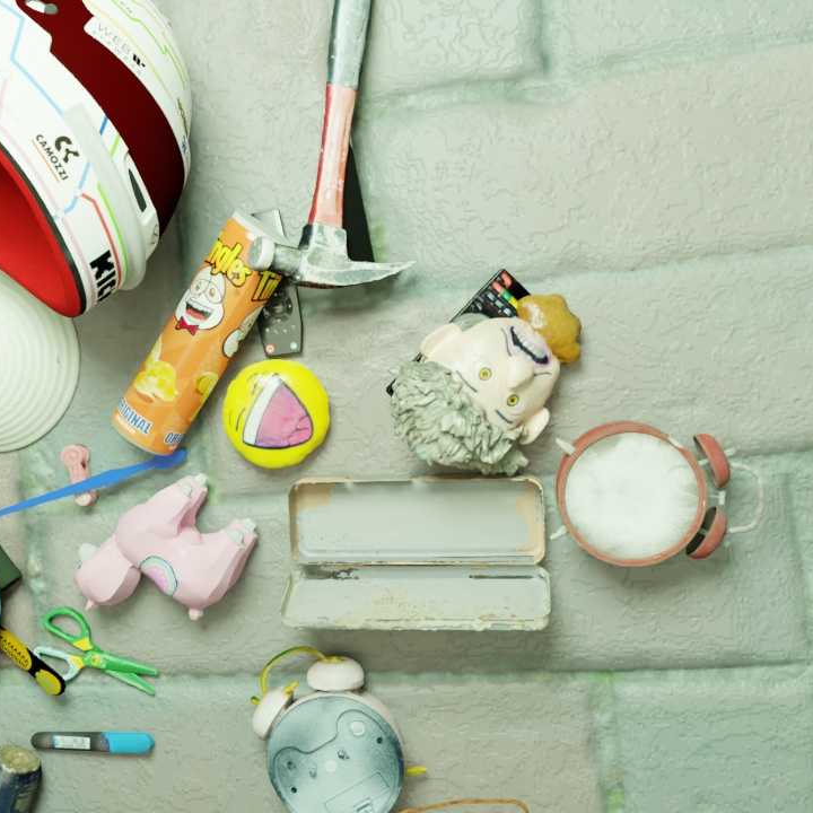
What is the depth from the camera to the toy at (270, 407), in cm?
89.3
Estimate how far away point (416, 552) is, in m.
0.801
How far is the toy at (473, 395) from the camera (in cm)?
82.4
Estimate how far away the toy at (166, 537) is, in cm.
91.3
